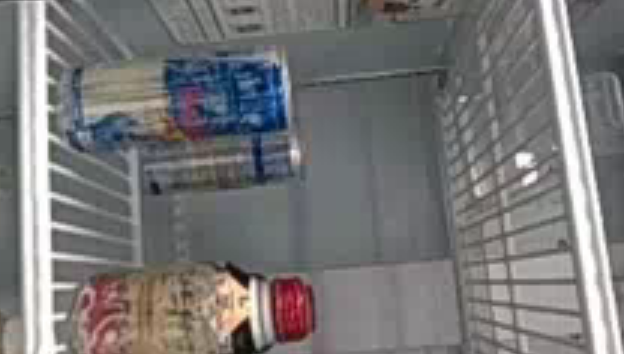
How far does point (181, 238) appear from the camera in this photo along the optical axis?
66.4 cm

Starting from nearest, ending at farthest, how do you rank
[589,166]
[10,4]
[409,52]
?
[589,166]
[10,4]
[409,52]

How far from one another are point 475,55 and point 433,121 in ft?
0.549

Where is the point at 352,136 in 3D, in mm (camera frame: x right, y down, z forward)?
(42, -42, 691)

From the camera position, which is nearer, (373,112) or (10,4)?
(10,4)

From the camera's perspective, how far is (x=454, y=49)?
600mm

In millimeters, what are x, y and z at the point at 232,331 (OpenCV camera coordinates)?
(-44, 86, 358)

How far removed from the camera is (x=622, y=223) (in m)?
0.659

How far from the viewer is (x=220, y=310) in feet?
1.175

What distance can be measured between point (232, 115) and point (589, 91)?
0.194 metres

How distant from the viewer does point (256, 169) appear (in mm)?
515

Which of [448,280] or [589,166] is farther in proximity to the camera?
[448,280]

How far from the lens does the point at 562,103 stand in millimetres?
332

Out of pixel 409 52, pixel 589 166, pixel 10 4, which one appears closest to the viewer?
pixel 589 166

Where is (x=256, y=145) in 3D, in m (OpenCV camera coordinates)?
(-0.044, -0.025, 0.513)

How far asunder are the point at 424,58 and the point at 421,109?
77 mm

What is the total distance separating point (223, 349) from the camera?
1.176 ft

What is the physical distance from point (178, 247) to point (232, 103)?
0.327 m

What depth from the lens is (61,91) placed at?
371 millimetres

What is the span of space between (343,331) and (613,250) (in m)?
0.277

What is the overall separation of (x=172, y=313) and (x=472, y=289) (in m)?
0.350

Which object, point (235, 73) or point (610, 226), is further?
point (610, 226)

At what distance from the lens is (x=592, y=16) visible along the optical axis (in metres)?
0.564
